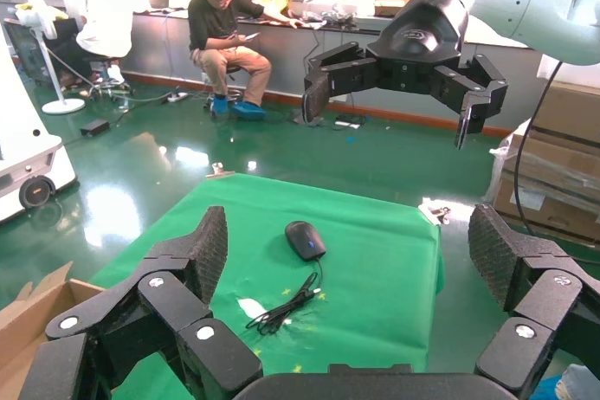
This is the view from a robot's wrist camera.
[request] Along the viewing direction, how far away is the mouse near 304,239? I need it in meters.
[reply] Approx. 0.750 meters
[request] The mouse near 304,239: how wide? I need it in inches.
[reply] Approx. 2.3 inches
